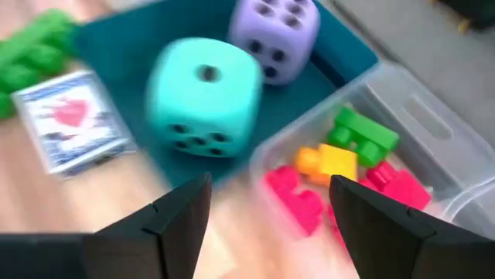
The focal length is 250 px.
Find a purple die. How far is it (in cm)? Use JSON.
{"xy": [274, 24], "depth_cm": 23.6}
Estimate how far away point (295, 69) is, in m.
0.270
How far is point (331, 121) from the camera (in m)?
0.283
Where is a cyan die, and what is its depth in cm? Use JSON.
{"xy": [206, 76], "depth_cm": 19.6}
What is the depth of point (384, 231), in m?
0.071
